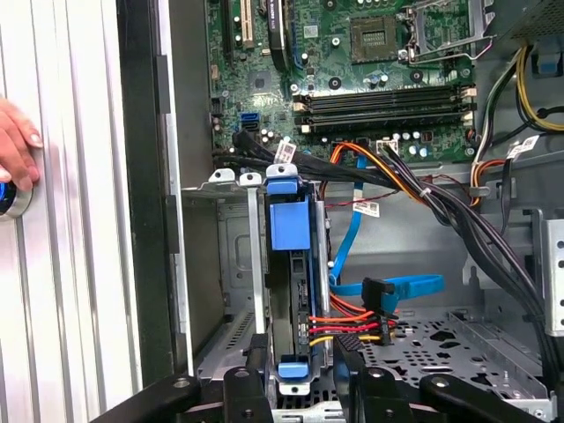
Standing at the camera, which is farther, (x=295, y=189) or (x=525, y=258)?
(x=525, y=258)

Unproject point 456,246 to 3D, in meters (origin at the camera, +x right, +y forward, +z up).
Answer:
(0.172, 0.339, -0.030)

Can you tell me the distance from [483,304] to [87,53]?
48.1cm

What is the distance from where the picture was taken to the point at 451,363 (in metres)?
0.244

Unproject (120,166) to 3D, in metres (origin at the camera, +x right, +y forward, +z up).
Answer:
(-0.170, 0.372, 0.052)

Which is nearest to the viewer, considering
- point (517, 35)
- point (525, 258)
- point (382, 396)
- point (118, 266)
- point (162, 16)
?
point (382, 396)

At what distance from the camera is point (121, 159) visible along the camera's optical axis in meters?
0.371

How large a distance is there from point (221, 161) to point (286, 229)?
132 mm

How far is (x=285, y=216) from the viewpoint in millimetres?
196

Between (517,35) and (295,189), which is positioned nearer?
(295,189)

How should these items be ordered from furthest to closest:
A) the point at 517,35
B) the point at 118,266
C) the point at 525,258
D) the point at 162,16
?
the point at 118,266
the point at 525,258
the point at 517,35
the point at 162,16

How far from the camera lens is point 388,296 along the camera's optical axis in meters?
0.199

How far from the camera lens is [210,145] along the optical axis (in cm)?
32.2

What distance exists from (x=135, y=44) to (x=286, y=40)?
0.133 meters

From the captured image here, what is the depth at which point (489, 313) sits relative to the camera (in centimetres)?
32.1

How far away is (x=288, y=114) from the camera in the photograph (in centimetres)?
33.4

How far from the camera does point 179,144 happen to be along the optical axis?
19.2 cm

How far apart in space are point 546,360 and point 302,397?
0.144 meters

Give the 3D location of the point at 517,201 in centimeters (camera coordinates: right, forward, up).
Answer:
(17.7, 25.7, 1.0)

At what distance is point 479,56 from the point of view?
314 millimetres

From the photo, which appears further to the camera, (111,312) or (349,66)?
(111,312)

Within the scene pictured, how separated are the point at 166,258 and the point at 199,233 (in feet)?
0.340
